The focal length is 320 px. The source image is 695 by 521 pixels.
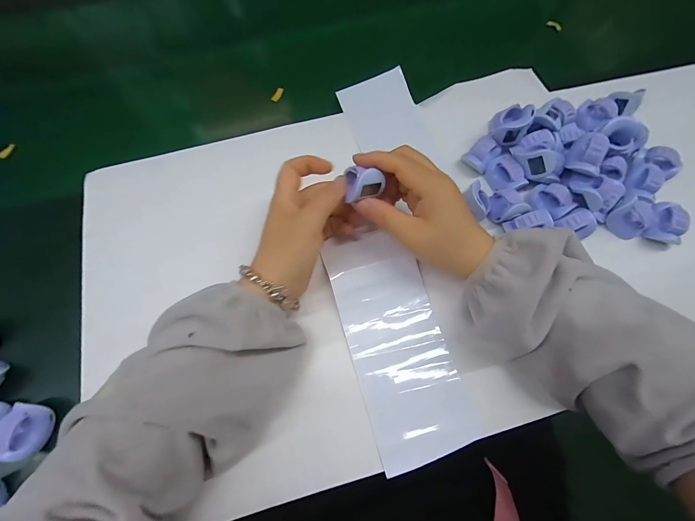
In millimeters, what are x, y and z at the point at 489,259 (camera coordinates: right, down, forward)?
(114, -1, 256)

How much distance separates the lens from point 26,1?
3.129 ft

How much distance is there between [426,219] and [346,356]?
0.455 feet

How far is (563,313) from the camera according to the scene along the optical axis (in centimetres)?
23.9

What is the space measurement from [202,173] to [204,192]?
3.3 centimetres

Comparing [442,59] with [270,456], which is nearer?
[270,456]

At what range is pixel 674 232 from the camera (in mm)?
301

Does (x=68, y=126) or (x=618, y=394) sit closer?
(x=618, y=394)

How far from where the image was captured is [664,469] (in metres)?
0.23

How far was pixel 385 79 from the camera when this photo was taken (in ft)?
1.29

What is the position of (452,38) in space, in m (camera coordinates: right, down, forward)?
(0.367, -0.772, 1.110)

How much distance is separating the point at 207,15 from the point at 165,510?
1.56m

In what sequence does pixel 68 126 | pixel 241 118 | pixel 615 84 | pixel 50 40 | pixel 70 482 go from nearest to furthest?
1. pixel 70 482
2. pixel 615 84
3. pixel 50 40
4. pixel 68 126
5. pixel 241 118

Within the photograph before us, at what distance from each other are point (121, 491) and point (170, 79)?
1.52 m

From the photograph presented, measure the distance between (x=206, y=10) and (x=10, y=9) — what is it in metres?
0.58

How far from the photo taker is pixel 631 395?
0.726ft

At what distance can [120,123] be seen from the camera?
124.1cm

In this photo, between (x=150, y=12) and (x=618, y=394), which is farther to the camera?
(x=150, y=12)

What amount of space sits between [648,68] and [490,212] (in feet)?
2.42

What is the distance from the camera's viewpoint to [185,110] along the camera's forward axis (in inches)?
54.01

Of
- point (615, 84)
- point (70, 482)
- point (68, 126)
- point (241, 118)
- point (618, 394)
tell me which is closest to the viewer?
point (70, 482)

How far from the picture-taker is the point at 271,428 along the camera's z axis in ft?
0.85

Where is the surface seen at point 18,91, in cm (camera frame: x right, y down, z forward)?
(-102.7, -52.8, 100.0)
